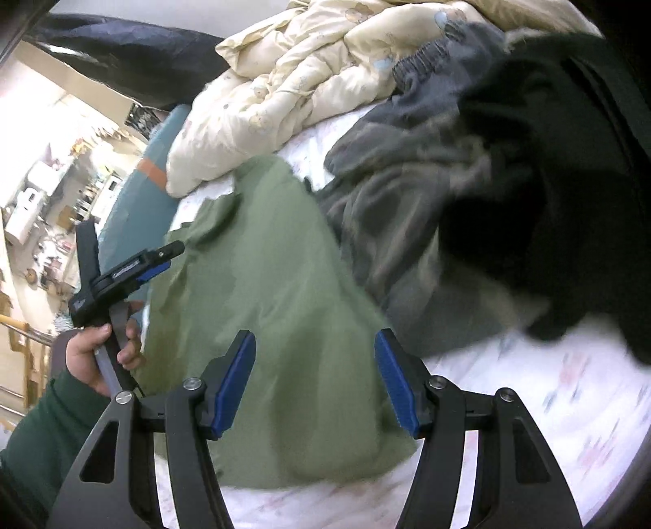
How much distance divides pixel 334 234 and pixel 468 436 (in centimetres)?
22.5

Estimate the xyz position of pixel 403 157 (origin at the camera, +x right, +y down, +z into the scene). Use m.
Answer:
(0.072, -0.092, 0.181)

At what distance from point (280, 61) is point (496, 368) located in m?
0.601

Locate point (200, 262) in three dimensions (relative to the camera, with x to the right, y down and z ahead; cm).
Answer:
(-18.7, -1.4, 38.1)

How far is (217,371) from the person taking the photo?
83mm

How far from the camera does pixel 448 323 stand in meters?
0.166

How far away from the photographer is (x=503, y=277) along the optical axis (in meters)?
0.135

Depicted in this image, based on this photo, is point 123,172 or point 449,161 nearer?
point 449,161

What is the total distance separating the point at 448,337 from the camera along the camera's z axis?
0.168 metres

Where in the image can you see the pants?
(260,292)

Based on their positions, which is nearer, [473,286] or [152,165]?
[473,286]

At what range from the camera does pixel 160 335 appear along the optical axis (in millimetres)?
392

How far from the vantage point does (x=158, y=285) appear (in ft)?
1.422

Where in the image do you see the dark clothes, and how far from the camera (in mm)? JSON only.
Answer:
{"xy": [468, 195], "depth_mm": 128}

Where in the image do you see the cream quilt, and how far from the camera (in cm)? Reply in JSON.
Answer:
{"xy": [300, 77], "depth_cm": 37.0}

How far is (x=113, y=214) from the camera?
47.0cm

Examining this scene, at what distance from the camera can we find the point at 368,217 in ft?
0.676

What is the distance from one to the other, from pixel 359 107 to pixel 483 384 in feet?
1.494

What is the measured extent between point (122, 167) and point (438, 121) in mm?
3129

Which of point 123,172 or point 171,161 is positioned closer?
point 171,161

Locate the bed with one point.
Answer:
(570,386)
